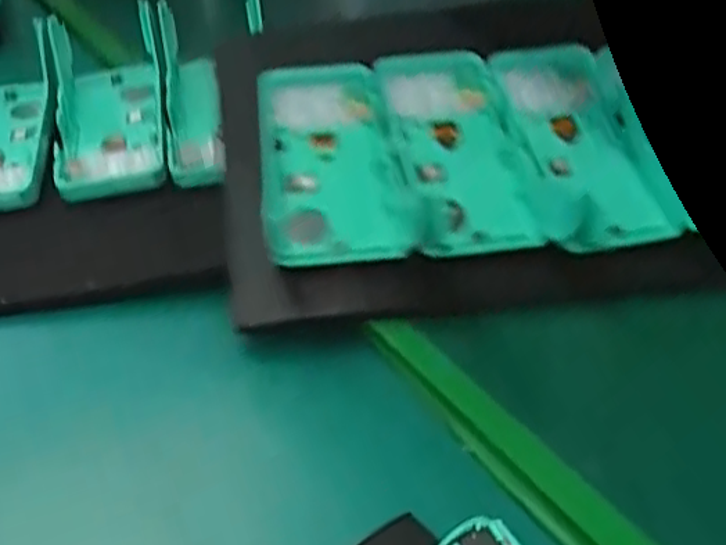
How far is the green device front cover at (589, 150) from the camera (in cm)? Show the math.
Opposite edges: (522, 51), (619, 248)
Physical size ≈ 13.6 cm
Apparent size = √((619 − 522)² + (248 − 51)²) = 220 px
Focal length ≈ 790 px
Distance from the camera = focal length × physical size ÷ apparent size = 790 × 13.6 ÷ 220 = 48.8 cm
